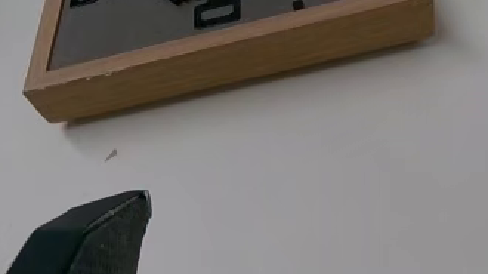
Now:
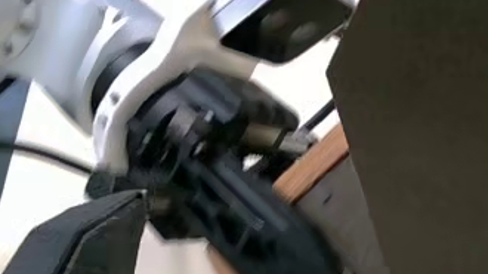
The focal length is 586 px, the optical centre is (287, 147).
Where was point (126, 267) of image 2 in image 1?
on the gripper
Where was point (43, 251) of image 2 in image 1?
on the gripper
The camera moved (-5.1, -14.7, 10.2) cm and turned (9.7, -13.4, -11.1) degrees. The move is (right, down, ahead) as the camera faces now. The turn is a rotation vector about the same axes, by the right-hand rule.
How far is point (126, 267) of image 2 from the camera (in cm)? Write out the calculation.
Match in image 1: it moves with the camera, so can't triangulate
Depth by eye ≈ 8.9 cm
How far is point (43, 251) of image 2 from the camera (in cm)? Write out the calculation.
Match in image 1: it moves with the camera, so can't triangulate
Depth by eye ≈ 7.3 cm
